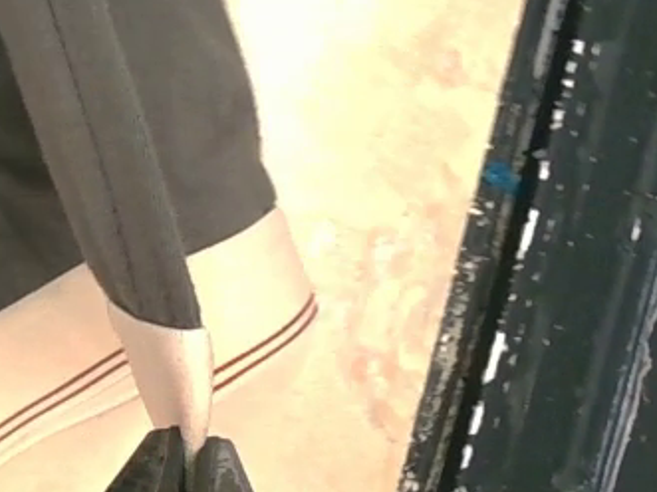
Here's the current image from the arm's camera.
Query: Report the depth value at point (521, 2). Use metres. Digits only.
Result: 0.318
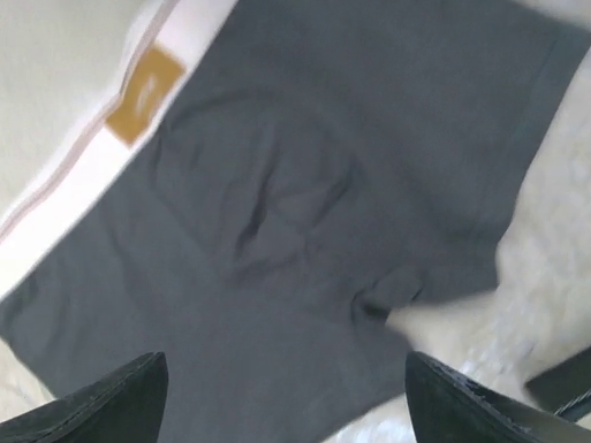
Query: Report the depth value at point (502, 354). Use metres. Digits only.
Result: 0.261
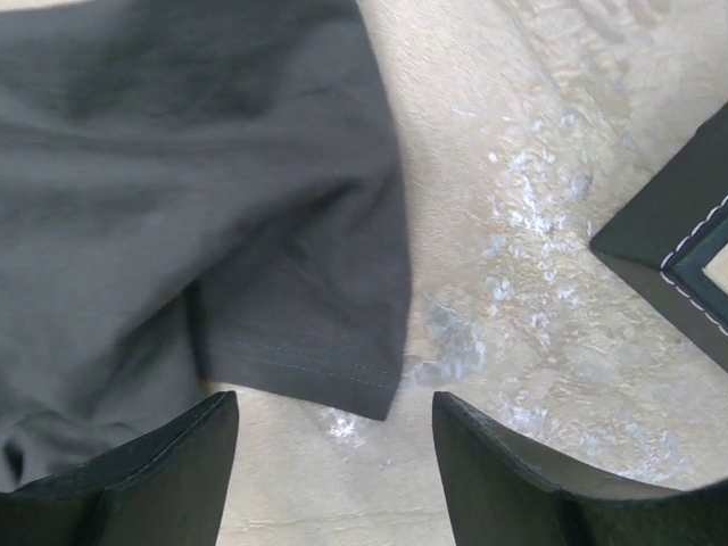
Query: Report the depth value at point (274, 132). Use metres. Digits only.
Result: 0.153
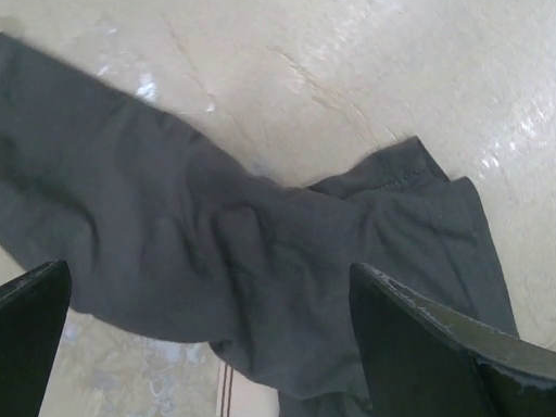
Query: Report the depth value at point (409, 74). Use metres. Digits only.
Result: 0.229
